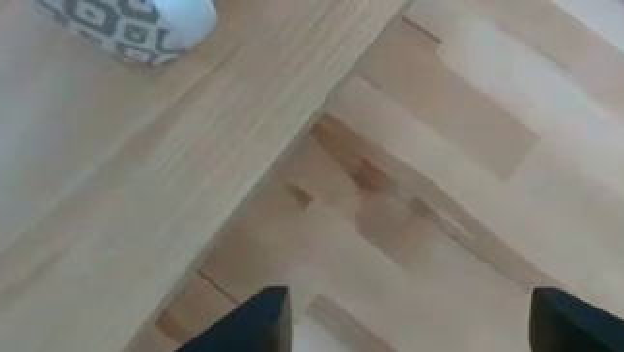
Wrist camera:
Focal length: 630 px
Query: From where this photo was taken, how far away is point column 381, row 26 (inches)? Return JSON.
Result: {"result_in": 12}
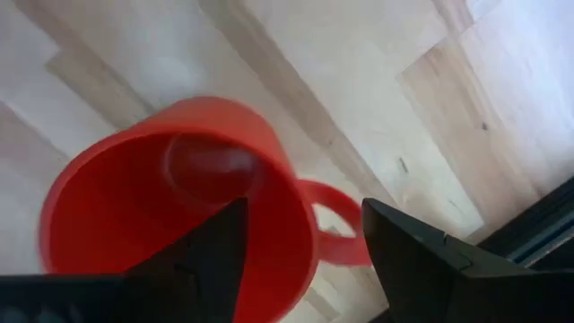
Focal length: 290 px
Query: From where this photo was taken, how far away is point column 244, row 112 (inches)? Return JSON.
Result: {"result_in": 6}
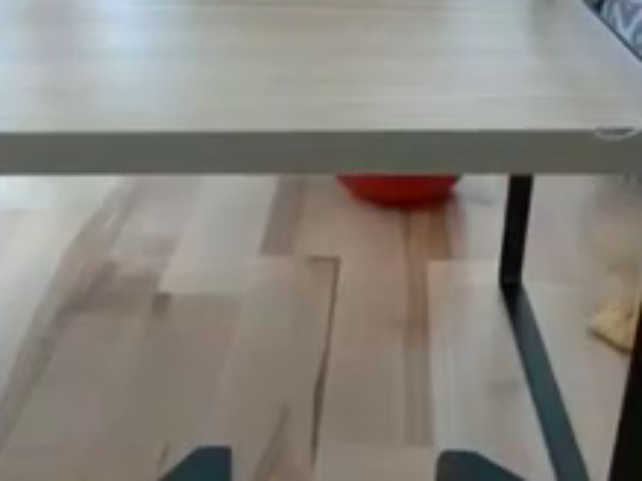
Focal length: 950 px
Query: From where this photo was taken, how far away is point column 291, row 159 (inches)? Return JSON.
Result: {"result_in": 9}
